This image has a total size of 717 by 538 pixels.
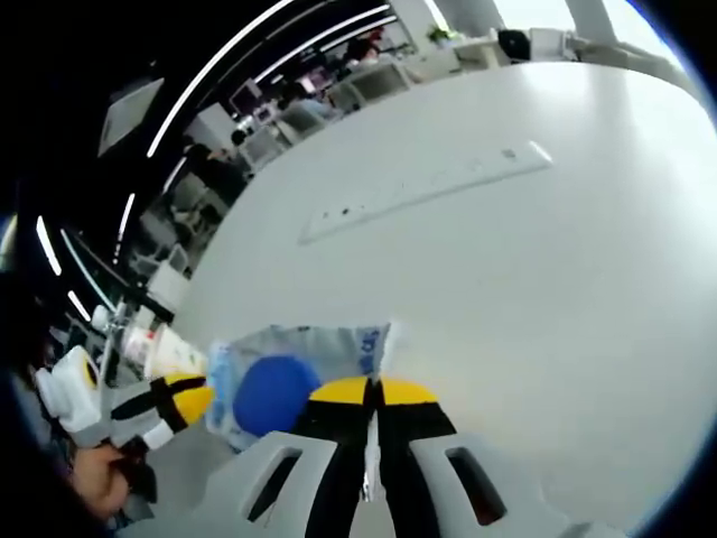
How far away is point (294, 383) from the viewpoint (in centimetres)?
15.0

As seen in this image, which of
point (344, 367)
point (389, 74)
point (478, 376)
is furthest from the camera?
point (389, 74)

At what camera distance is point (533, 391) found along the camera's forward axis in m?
0.091

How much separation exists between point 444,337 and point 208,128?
6.038 metres

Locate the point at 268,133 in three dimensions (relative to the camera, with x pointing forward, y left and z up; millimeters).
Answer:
(2236, 1186, 1622)

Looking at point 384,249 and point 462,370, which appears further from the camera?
point 384,249

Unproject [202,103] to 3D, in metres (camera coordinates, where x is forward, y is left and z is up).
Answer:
(3.273, 3.792, 3.827)

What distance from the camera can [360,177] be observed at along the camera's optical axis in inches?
12.36

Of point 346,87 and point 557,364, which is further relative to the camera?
point 346,87

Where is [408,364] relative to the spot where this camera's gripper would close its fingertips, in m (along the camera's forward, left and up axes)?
(0.010, -0.012, -0.002)

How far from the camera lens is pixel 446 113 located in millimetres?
330

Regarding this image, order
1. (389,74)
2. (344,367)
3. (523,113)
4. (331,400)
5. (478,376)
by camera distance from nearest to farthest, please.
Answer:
(331,400), (478,376), (344,367), (523,113), (389,74)

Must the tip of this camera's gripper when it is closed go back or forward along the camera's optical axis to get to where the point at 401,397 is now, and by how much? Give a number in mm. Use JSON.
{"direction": "back", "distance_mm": 39}

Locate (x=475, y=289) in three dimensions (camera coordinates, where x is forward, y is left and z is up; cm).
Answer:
(14.4, -6.9, -1.1)

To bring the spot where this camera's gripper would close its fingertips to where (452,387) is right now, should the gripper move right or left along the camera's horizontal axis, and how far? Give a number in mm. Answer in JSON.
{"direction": "right", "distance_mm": 35}

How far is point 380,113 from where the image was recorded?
497 millimetres

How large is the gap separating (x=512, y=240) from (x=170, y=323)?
31.33 inches

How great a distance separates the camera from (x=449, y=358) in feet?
0.419

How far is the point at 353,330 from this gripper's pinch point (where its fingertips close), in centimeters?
3.7

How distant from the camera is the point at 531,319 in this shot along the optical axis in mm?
114

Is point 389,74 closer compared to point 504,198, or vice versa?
point 504,198

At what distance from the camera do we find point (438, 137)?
28.6 centimetres

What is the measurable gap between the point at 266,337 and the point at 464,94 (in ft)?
1.794

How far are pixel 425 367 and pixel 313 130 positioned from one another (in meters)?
2.172

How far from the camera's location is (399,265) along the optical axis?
0.616ft

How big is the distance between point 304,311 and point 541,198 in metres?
0.233

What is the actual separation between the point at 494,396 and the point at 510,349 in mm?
28
